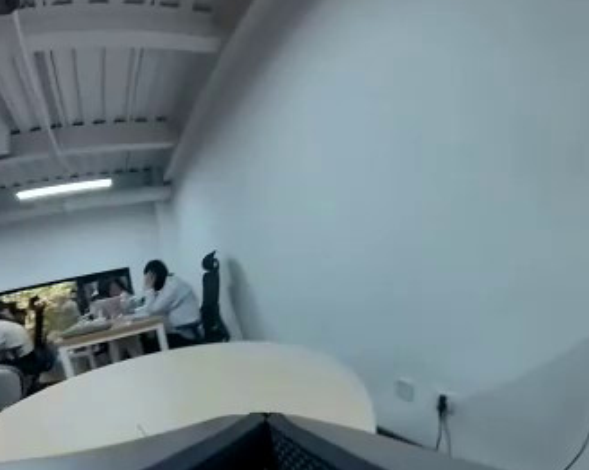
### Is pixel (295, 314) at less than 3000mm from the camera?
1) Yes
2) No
1

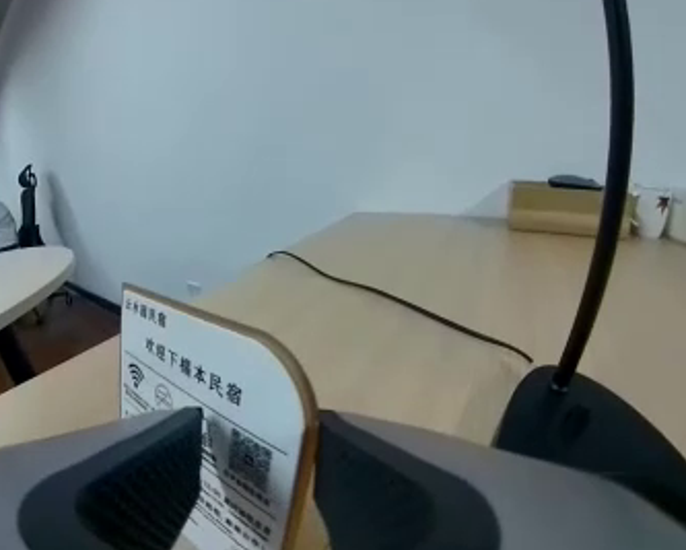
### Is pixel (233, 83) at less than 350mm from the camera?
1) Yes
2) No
2

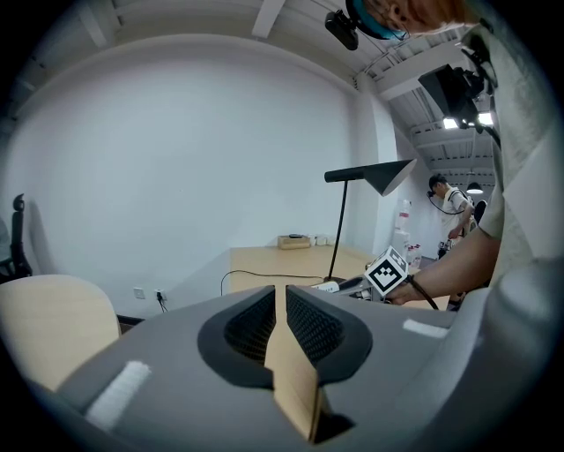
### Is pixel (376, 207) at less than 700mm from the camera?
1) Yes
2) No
2

